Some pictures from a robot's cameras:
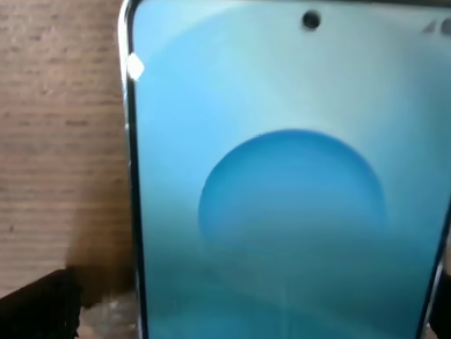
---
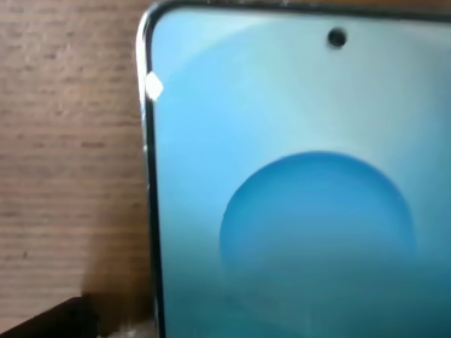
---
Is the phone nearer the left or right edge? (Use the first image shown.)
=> Right.
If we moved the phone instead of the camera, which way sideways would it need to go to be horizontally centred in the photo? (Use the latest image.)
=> Left.
